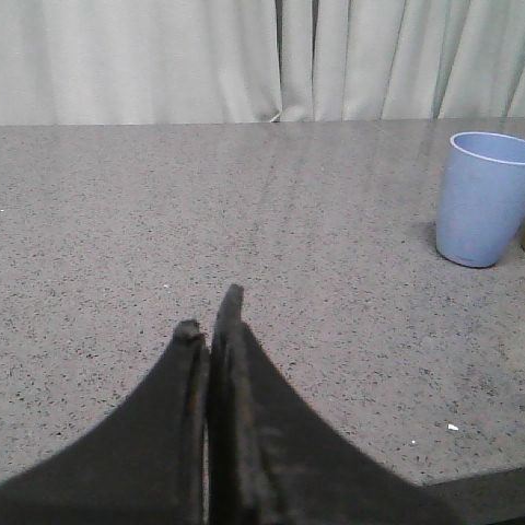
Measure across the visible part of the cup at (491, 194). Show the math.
True size ≈ 12.0 cm
Edge pixels: (478, 267), (503, 135)
Size in the image = √((503 − 478)² + (267 − 135)²) = 134 px
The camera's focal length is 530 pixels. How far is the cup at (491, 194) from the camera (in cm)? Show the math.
Distance from the camera = focal length × true size ÷ size in the image = 530 × 12.0 ÷ 134 = 47.5 cm
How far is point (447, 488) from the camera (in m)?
0.295
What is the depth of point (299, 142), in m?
0.777
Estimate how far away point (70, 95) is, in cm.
78.1
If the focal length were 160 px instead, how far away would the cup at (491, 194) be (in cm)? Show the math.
Distance from the camera = focal length × true size ÷ size in the image = 160 × 12.0 ÷ 134 = 14.3 cm
